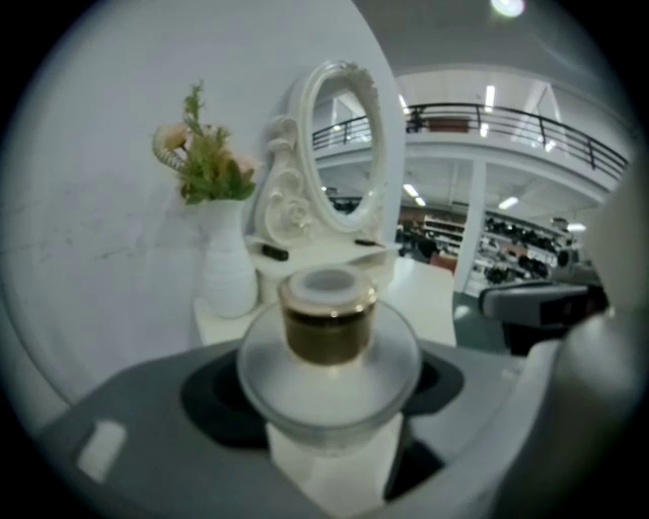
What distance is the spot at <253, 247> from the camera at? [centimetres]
Approx. 31.2 centimetres
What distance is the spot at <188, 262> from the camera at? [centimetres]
Approx. 25.0 centimetres
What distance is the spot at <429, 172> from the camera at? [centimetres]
Approx. 285.8 centimetres
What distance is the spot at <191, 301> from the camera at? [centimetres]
Approx. 26.5 centimetres
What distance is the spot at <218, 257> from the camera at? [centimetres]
Approx. 21.0 centimetres
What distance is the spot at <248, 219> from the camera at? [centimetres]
Approx. 32.6 centimetres
